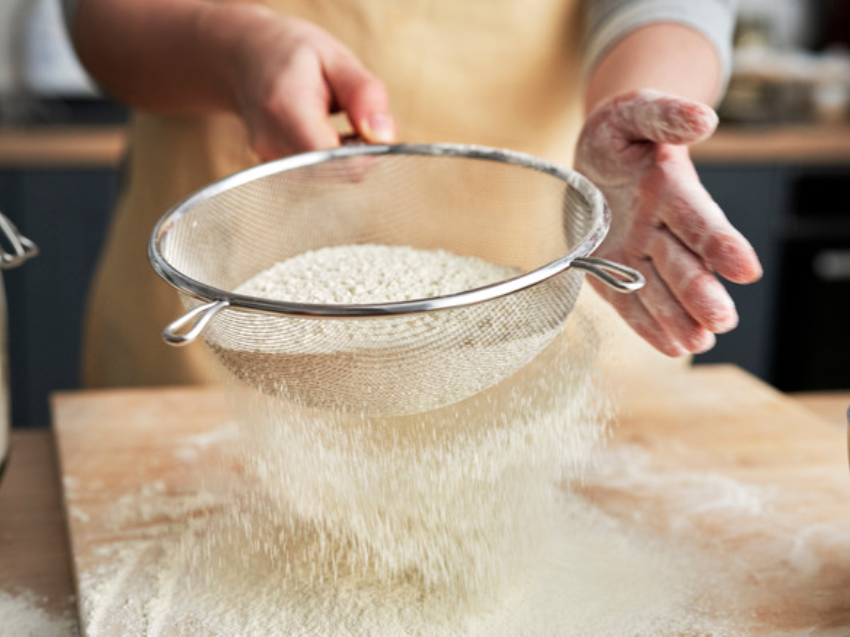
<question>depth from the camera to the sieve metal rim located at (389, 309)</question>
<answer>Its depth is about 69.9 cm.</answer>
